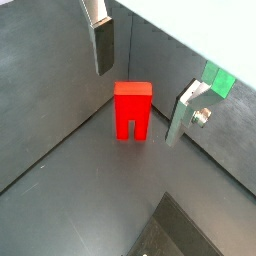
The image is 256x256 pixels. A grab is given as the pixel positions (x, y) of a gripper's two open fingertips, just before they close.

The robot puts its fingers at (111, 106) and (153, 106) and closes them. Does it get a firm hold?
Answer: Yes

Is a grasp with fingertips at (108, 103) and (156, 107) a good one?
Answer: Yes

